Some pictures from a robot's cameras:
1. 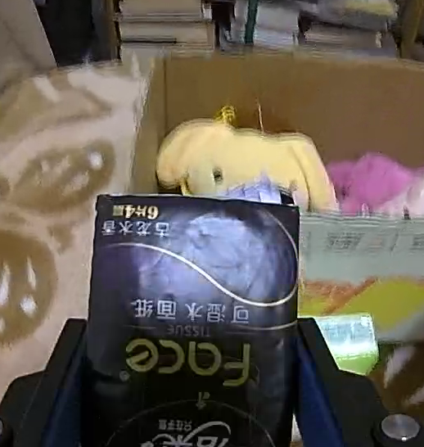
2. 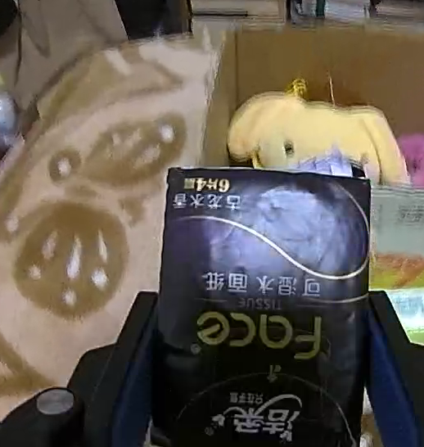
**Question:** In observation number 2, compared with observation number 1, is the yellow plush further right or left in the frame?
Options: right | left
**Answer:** right

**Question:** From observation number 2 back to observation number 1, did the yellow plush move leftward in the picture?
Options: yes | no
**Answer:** yes

